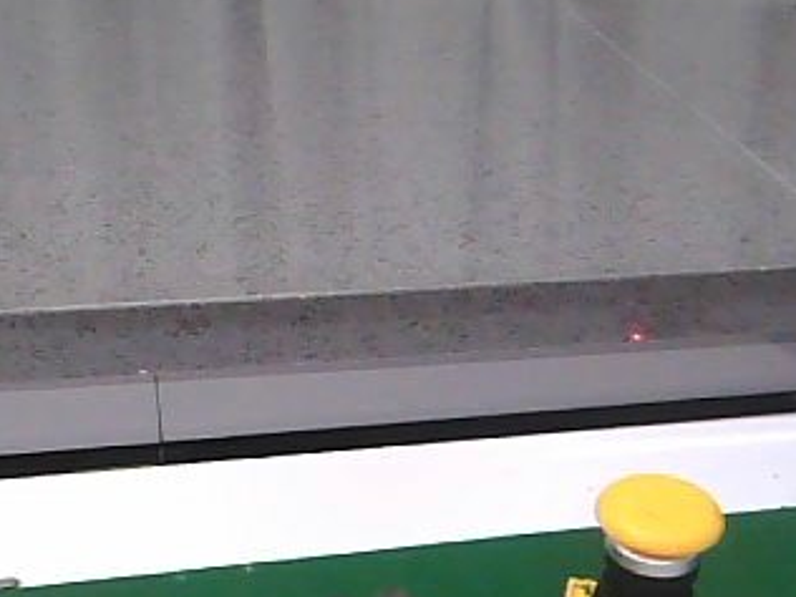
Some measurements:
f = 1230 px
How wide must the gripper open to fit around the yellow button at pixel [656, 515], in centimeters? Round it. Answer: 4 centimeters, roughly.
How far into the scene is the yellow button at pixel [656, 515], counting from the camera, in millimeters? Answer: That's 374 millimeters.
